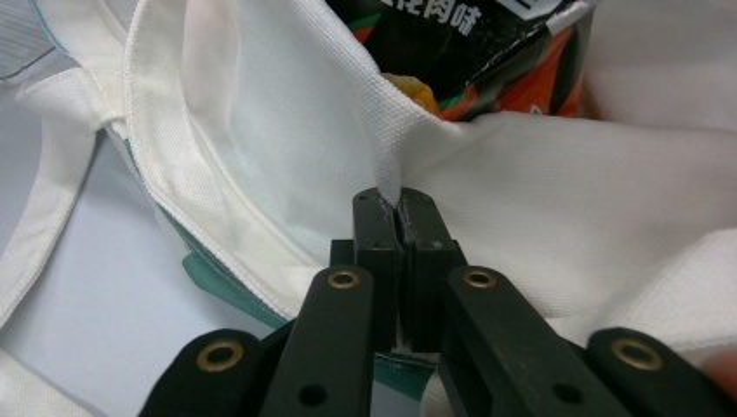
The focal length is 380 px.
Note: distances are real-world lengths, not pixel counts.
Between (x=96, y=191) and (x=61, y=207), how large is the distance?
15 millimetres

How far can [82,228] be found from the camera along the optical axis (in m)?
0.17

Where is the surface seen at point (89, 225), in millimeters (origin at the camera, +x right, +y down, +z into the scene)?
(-126, 8, 170)

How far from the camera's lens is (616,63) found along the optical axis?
167 millimetres

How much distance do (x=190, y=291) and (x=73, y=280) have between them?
5.3 cm

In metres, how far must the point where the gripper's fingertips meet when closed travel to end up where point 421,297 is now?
0.04

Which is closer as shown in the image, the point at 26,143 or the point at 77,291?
the point at 77,291

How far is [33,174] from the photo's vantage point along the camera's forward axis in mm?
189

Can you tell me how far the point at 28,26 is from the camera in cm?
25.8

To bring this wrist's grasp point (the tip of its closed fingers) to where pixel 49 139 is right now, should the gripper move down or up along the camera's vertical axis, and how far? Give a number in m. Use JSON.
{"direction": "up", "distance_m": 0.043}

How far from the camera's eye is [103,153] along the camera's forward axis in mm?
194

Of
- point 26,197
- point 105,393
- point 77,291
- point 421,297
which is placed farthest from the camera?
point 26,197

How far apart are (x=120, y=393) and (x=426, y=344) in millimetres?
117

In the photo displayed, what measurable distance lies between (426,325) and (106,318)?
133 millimetres

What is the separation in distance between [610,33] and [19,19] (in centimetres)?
36.6

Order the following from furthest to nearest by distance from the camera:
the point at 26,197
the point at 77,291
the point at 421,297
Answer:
the point at 26,197 → the point at 77,291 → the point at 421,297

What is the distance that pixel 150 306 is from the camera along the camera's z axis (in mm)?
146

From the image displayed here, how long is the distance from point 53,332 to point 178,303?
48 millimetres

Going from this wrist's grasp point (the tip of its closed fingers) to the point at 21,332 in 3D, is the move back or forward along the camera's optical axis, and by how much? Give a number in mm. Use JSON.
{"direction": "forward", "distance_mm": 32}

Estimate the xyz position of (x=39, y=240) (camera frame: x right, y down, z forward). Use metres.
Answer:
(-0.145, 0.014, 0.166)

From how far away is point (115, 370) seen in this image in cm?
13.5

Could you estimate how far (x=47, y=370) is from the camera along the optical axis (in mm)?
135

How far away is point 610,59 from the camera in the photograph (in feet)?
0.55

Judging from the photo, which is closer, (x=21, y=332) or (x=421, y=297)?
(x=421, y=297)

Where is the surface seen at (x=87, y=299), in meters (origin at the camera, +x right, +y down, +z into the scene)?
(-0.112, 0.037, 0.150)

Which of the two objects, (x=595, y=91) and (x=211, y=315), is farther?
(x=595, y=91)

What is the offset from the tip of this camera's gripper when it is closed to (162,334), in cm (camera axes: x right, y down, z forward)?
(-8.6, 4.1, 2.8)
